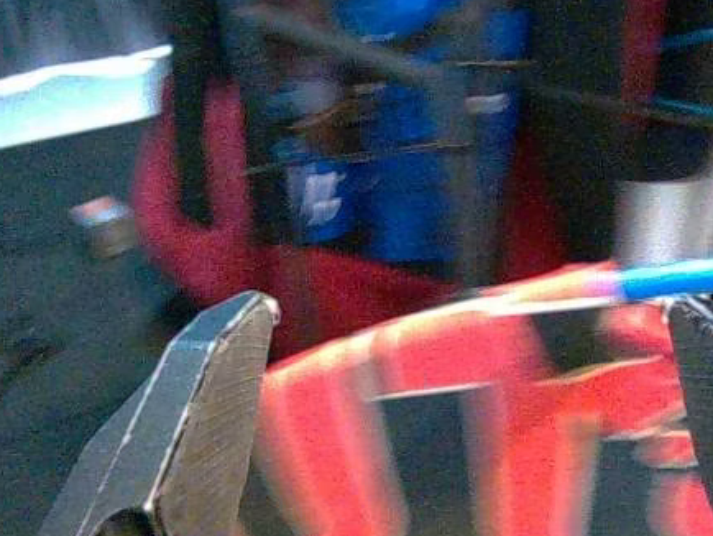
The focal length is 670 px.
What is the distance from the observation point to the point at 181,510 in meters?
0.07

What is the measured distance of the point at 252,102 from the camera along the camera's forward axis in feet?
2.72

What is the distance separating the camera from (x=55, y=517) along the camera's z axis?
72 mm

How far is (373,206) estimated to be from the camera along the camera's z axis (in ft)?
2.70

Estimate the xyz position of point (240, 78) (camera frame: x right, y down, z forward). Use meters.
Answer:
(-0.145, -0.239, 0.842)

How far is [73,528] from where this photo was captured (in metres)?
0.07

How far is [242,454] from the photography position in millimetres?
97

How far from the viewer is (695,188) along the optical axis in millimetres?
741

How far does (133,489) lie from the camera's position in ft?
0.23

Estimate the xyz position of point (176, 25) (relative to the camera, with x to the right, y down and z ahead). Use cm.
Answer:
(-23.8, -32.3, 89.4)

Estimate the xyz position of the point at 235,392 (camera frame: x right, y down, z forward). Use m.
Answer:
(-0.016, 0.017, 0.095)

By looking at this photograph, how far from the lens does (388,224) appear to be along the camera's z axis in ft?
2.69
